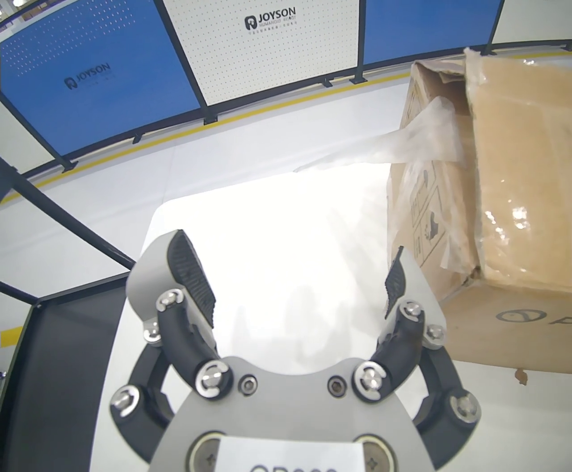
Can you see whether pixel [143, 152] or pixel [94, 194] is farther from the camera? pixel [143, 152]
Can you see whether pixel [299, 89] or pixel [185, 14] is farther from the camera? pixel [299, 89]
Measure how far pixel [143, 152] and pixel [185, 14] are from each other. around 1.13 meters
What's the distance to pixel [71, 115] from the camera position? around 1.60 meters
